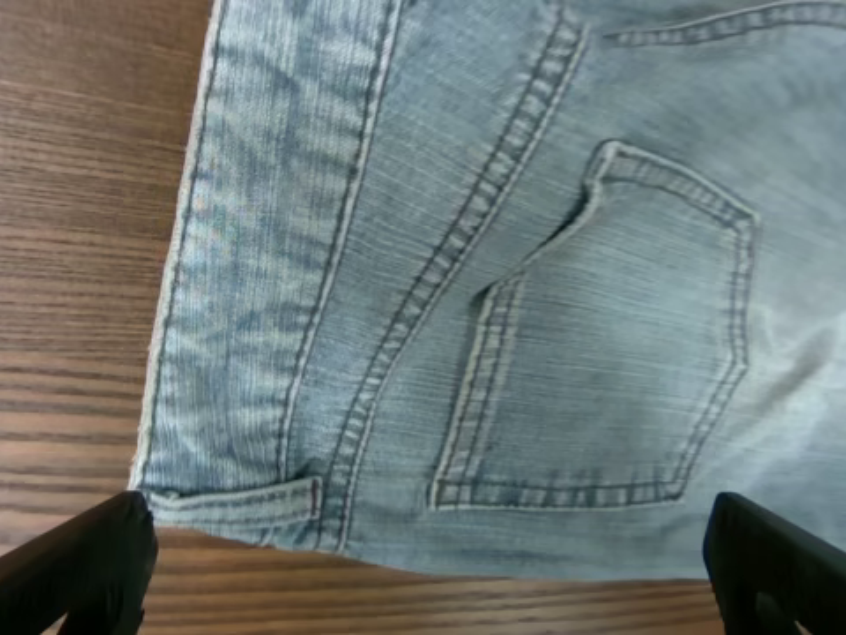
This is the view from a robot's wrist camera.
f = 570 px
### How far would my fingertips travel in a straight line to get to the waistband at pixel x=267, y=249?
roughly 7.9 cm

